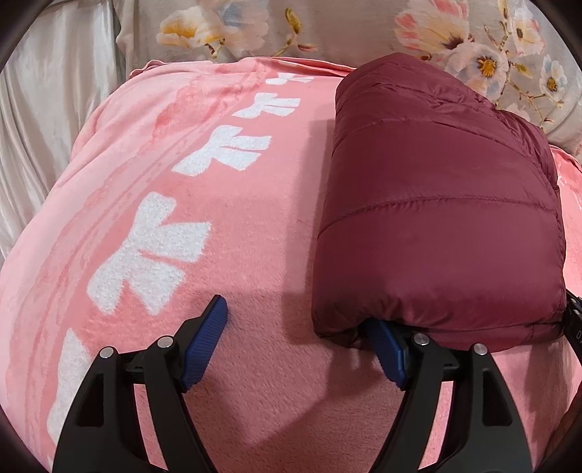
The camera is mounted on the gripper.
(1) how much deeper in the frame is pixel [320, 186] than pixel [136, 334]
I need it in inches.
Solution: 3.3 inches.
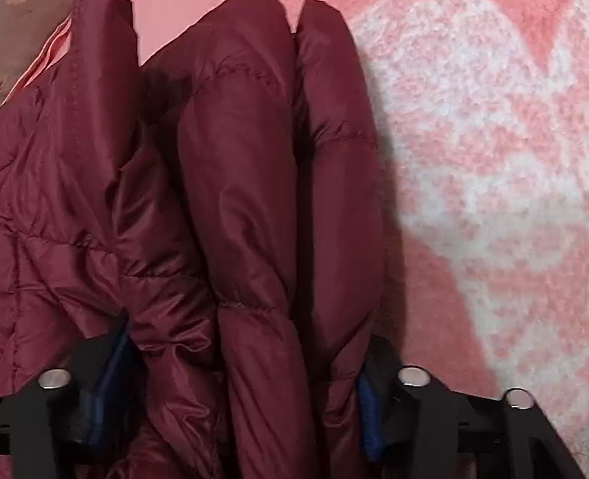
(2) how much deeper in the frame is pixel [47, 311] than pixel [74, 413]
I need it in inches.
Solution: 2.2 inches.
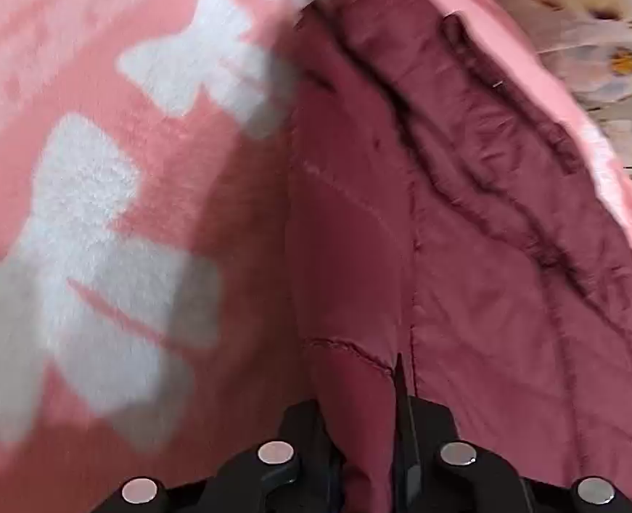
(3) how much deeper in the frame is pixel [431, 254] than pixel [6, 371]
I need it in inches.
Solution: 4.6 inches.
